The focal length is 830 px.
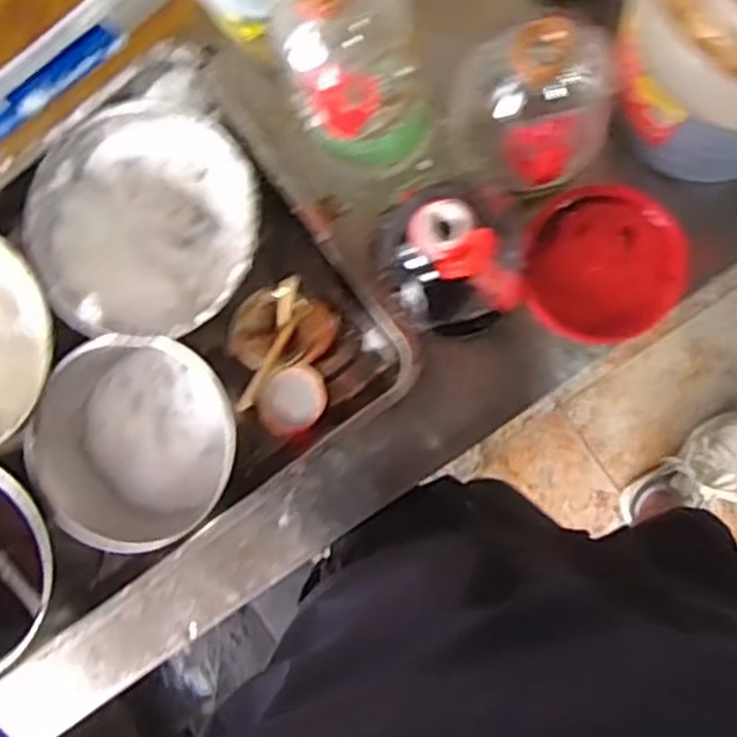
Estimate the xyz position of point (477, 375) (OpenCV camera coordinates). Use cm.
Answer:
(10.2, 0.7, 77.9)

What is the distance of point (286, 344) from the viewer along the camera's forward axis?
26.97 inches

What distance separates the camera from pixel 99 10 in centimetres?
64.6

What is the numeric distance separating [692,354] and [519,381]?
811mm

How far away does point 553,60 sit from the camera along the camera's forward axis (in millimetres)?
479

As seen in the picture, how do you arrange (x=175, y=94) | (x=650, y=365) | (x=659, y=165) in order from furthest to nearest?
(x=650, y=365) > (x=175, y=94) > (x=659, y=165)

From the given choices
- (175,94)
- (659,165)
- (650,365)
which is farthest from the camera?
(650,365)

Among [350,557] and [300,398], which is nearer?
[350,557]

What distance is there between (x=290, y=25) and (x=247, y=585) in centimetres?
50.6

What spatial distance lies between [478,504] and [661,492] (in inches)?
30.93

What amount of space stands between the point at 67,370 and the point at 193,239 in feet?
0.570

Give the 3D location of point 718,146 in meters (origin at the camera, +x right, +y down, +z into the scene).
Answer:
(0.279, -0.177, 0.659)

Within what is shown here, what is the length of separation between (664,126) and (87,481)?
561 mm

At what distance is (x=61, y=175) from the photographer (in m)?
0.693

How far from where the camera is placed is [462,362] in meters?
0.774

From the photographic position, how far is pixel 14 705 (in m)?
0.763

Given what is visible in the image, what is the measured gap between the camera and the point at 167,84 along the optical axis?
0.756m

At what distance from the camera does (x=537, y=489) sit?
4.888ft

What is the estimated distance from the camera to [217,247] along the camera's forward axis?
765 millimetres

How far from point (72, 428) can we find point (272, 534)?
0.207 m

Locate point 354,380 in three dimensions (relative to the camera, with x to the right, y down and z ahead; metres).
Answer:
(-0.013, 0.010, 0.769)

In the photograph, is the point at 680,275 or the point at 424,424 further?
the point at 424,424
